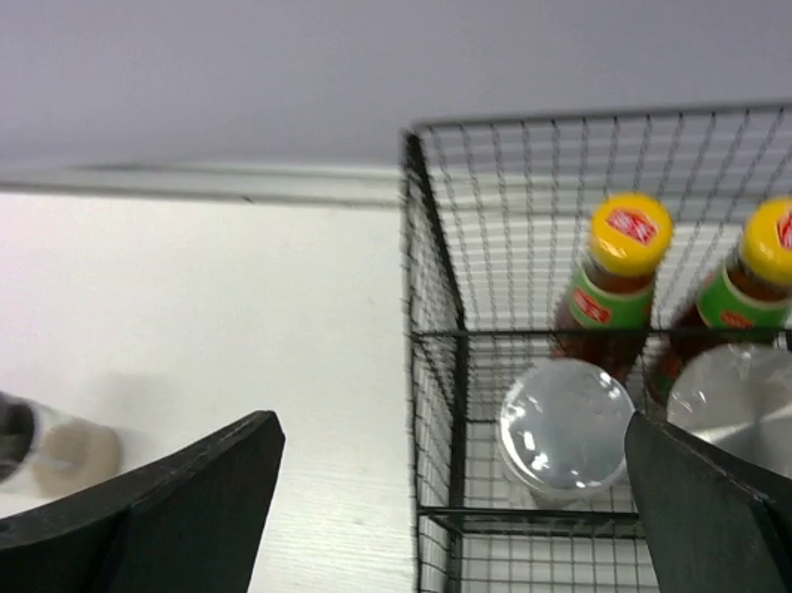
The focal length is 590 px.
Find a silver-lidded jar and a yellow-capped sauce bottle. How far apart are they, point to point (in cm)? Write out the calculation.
Silver-lidded jar: at (565, 410), depth ~ 24.5 cm
Yellow-capped sauce bottle: at (789, 238), depth ~ 21.6 cm
Offset across the image ~ 10.3 cm
Depth offset = 24.5 - 21.6 = 2.9 cm
Straight-line distance = sqrt(offset across the image**2 + depth offset**2) = sqrt(10.3**2 + 2.9**2) = 10.7 cm
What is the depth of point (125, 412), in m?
0.479
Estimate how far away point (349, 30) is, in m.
0.400
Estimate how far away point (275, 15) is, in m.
0.396
